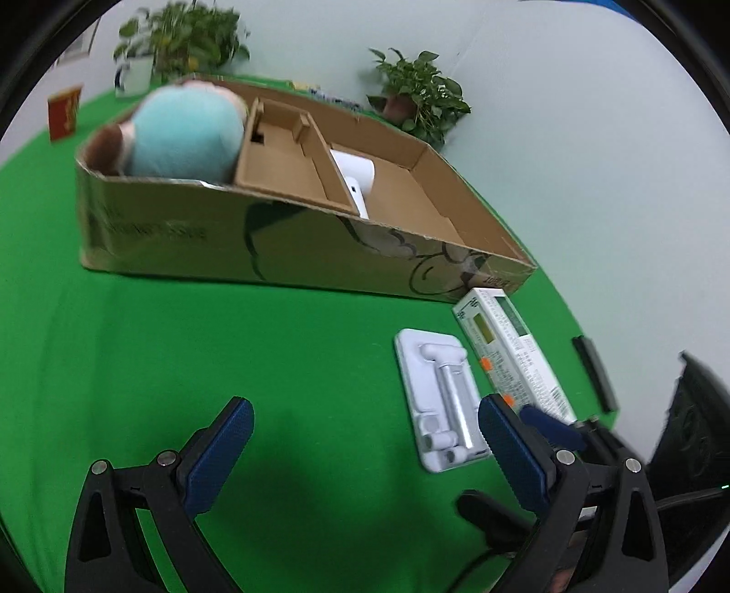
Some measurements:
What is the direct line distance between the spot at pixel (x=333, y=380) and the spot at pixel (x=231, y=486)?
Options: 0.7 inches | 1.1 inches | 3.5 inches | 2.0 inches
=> 3.5 inches
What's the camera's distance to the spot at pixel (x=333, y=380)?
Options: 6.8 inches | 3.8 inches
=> 6.8 inches
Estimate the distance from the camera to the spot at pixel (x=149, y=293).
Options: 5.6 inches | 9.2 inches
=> 5.6 inches
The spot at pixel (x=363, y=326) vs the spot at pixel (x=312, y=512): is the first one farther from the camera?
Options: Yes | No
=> Yes
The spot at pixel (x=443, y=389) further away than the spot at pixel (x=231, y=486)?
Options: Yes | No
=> Yes
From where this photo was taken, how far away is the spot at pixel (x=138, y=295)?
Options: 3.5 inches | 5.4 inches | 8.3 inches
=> 5.4 inches
